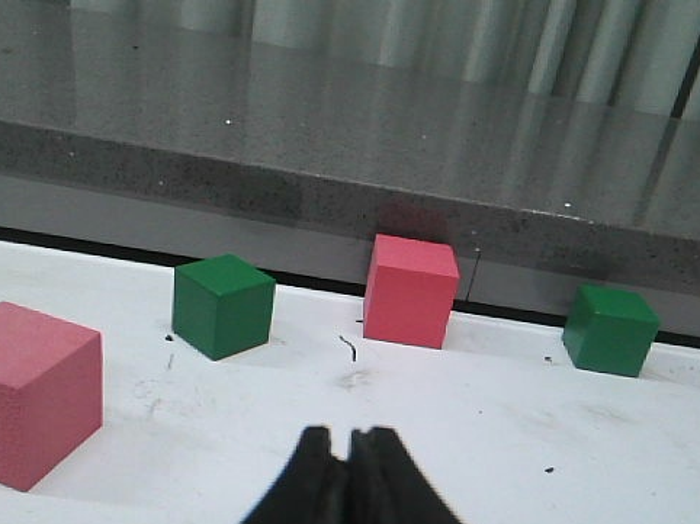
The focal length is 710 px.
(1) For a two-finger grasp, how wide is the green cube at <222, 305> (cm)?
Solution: 6.4 centimeters.
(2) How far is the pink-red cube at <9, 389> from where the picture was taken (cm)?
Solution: 31.1 centimeters.
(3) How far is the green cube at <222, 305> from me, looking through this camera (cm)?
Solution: 44.5 centimeters.
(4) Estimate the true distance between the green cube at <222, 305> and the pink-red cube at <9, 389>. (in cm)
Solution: 15.5 centimeters.
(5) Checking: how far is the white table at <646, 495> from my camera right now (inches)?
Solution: 16.3 inches.
